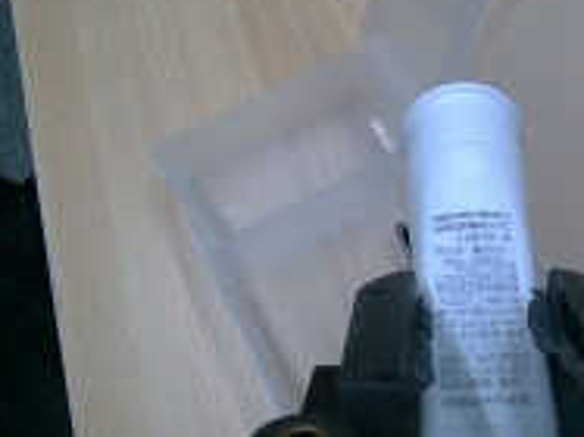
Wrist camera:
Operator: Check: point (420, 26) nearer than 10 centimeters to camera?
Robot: No.
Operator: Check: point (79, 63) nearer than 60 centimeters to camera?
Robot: Yes.
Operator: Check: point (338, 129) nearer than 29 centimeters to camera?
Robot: Yes.
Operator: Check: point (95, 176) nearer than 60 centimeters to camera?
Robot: Yes.
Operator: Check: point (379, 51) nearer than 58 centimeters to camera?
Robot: Yes.
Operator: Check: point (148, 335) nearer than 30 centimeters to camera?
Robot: Yes.
